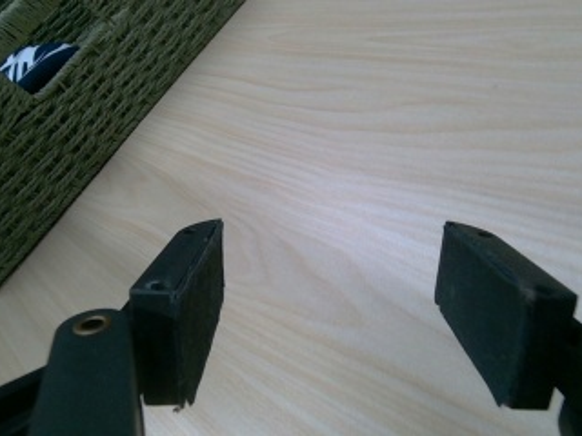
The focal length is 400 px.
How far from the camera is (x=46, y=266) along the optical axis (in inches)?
12.16

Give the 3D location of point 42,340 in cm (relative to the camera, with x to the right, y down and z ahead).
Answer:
(-16.9, 8.4, 26.8)

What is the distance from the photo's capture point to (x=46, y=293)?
0.292 meters

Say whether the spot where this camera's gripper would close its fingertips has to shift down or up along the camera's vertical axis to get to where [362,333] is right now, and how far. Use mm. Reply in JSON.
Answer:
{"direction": "down", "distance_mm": 46}

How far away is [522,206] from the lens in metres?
0.180

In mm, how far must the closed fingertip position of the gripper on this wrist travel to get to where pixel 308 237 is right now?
108

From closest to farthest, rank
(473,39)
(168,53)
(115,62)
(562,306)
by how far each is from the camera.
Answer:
(562,306) < (473,39) < (115,62) < (168,53)

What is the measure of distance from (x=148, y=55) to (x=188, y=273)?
0.329 meters

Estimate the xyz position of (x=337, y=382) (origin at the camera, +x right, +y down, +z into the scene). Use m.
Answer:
(0.021, 0.073, 0.175)

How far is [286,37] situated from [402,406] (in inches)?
11.50

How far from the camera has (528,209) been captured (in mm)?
178

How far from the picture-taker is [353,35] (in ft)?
0.971

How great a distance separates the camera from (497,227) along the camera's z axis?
0.590 feet

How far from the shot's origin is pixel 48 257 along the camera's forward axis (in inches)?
12.38

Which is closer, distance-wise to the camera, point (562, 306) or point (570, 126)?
point (562, 306)

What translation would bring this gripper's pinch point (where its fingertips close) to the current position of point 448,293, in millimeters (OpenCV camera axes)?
(29, 12, -17)

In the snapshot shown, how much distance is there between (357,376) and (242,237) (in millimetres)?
107

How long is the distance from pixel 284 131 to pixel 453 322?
0.667ft

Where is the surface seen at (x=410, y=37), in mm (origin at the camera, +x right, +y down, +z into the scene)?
(82, -124, 269)

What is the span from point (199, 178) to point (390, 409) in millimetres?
196

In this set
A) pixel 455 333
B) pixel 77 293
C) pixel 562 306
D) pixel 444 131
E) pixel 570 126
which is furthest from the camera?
pixel 77 293

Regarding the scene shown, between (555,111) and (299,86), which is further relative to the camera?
(299,86)

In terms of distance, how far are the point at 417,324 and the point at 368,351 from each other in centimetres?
2.5

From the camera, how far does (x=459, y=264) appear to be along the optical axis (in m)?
0.091

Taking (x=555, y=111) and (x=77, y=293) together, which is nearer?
(x=555, y=111)

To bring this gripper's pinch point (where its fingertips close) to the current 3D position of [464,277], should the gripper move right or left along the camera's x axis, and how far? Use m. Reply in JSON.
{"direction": "right", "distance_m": 0.030}

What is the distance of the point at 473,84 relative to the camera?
0.226 meters
